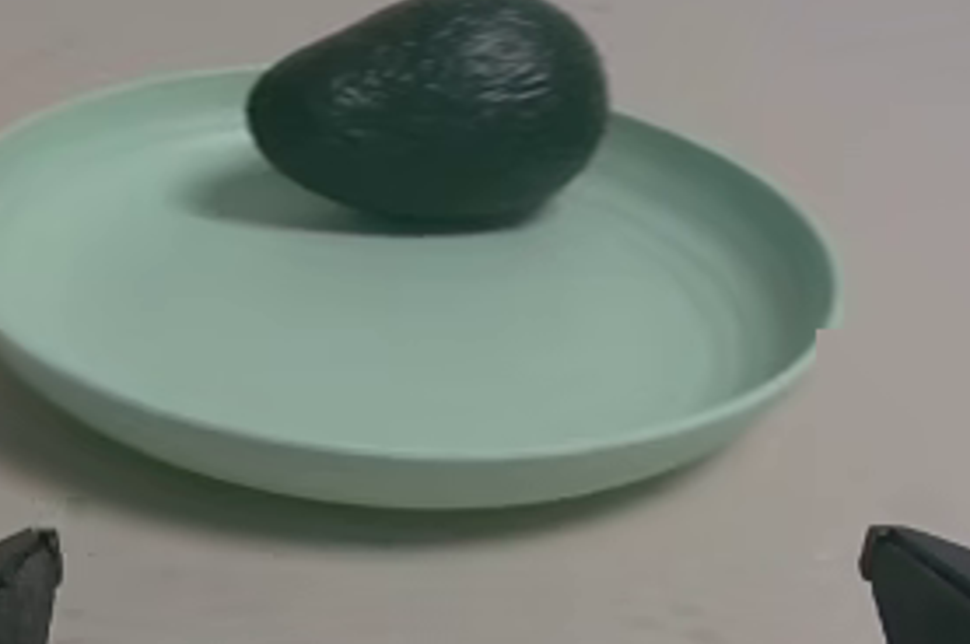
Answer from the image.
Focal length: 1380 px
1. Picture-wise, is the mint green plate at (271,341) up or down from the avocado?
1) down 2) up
1
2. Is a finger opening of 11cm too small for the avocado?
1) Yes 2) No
2
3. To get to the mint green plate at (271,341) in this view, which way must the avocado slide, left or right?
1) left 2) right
1
